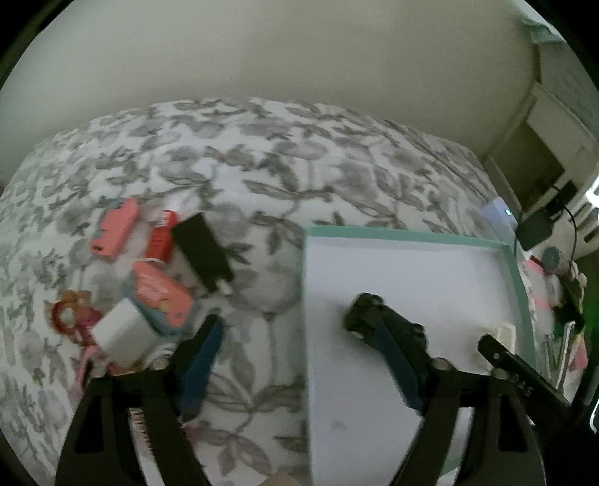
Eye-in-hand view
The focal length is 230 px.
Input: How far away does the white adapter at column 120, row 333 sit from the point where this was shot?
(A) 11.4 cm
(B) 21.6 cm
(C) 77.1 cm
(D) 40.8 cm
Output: A
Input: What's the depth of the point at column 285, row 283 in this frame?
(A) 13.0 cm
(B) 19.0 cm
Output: B
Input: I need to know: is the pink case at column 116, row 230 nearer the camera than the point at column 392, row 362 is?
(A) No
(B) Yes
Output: A
